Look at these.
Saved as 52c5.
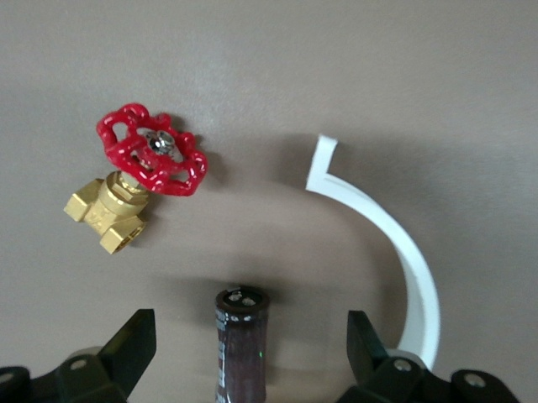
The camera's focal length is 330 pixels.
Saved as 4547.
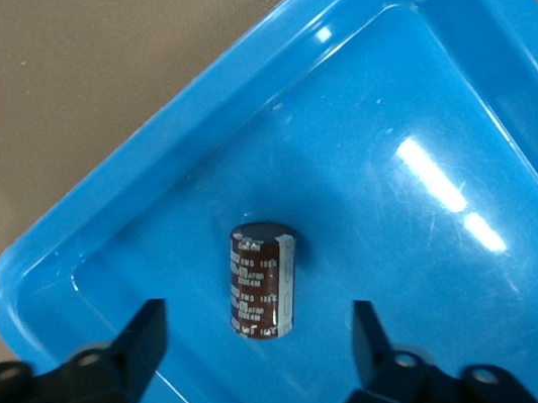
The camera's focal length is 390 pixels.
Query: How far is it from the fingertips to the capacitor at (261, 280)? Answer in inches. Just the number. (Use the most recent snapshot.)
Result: 0.8
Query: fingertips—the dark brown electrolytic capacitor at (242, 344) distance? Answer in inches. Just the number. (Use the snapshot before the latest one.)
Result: 0.5
